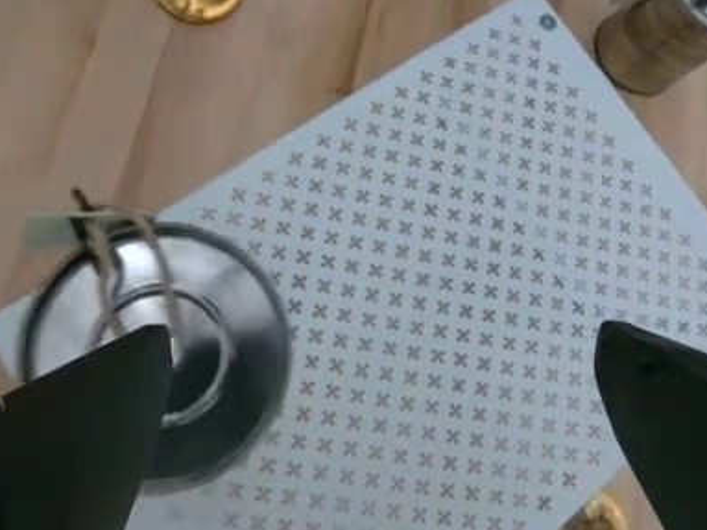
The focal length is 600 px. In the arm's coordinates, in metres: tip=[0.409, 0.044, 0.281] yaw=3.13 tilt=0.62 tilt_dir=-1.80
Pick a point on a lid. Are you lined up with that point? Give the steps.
Lid: at (244, 353)
Where the gripper would land, going straight down: (298, 376)
Error right in the picture ≈ -0.024 m
Error up in the picture ≈ 0.004 m
Picture right, in the arm's axes = (cos(yaw), sin(yaw)) = (cos(3.13), sin(3.13)) = (-1.000, 0.012)
Picture up, in the arm's axes = (-sin(yaw), cos(yaw)) = (-0.012, -1.000)
Move = error right · picture right + error up · picture up = -0.024 · (-1.000, 0.012) + 0.004 · (-0.012, -1.000) = (0.024, -0.004) m
Goal = tip + move = (0.409, 0.044) + (0.024, -0.004) = (0.433, 0.040) m
Length of the move = √(0.024² + (-0.004)²) = 0.024 m
Lined up (within 0.02 m)? 0.024 ≥ 0.02, so no
